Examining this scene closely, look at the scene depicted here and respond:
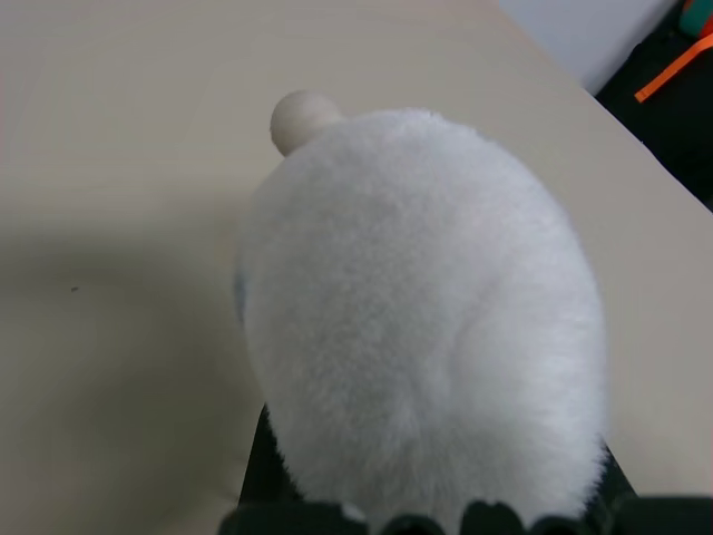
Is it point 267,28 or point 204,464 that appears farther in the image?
point 267,28

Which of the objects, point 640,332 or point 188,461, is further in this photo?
point 640,332

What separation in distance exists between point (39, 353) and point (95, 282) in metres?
0.028

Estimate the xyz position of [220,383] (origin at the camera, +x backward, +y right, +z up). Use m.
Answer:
(-0.139, -0.044, -0.037)

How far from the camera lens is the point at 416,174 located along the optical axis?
3.24 inches

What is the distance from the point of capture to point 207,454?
126 millimetres

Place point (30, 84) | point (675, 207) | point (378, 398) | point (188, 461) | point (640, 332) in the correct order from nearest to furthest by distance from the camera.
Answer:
1. point (378, 398)
2. point (188, 461)
3. point (30, 84)
4. point (640, 332)
5. point (675, 207)

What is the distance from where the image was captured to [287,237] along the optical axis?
8.6 centimetres

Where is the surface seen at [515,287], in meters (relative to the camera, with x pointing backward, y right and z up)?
(-0.076, 0.027, -0.003)

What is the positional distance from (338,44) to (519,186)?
0.944 feet

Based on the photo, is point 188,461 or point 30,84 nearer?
point 188,461

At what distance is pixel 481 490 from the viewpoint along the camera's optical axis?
0.066 meters

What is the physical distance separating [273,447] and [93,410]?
0.234ft

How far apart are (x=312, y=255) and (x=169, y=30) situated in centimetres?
23.0

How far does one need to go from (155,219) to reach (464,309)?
0.441ft

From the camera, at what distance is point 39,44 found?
194 mm

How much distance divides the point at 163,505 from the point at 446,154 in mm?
113

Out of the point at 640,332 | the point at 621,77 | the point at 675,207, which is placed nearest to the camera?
the point at 640,332

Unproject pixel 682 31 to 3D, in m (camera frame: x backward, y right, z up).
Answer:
(-0.782, 0.580, 0.427)

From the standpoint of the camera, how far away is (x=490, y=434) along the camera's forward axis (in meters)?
0.069

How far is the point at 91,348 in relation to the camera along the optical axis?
129mm

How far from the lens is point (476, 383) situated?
0.071 metres

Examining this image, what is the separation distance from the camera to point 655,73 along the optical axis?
0.823 metres
